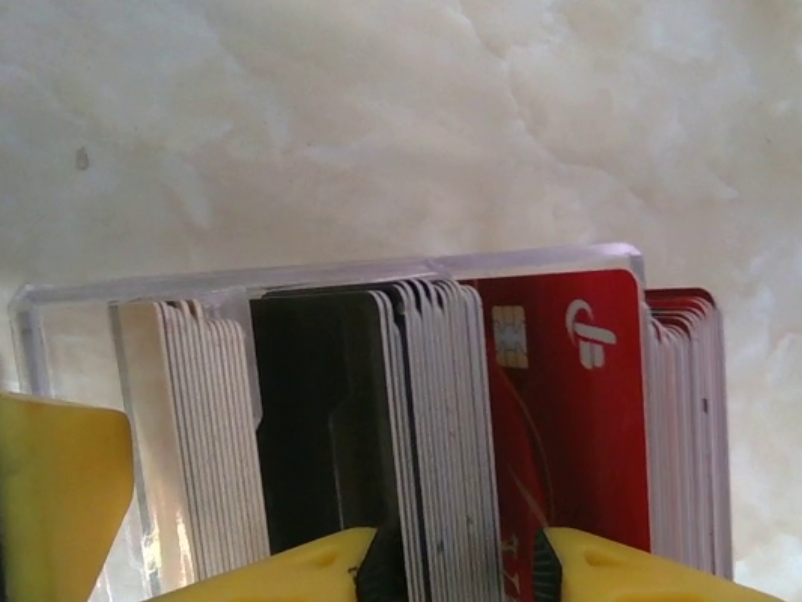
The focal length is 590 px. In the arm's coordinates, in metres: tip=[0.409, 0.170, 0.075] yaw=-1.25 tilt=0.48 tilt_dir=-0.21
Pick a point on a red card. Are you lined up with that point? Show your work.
Red card: at (565, 333)
Spot straight below the gripper: (463, 556)
Error right in the picture ≈ 0.016 m
Error up in the picture ≈ 0.035 m
Picture right, in the arm's axes = (cos(yaw), sin(yaw)) = (cos(-1.25), sin(-1.25)) = (0.315, -0.949)
Picture up, in the arm's axes = (-sin(yaw), cos(yaw)) = (0.949, 0.315)
Move = error right * picture right + error up * picture up = 0.016 * (0.315, -0.949) + 0.035 * (0.949, 0.315) = (0.038, -0.004) m
Goal = tip + move = (0.409, 0.170) + (0.038, -0.004) = (0.447, 0.166) m
Distance to move = sqrt(0.038^2 + (-0.004)^2) = 0.038 m
Lined up (within 0.02 m)? 0.038 >= 0.02, so no
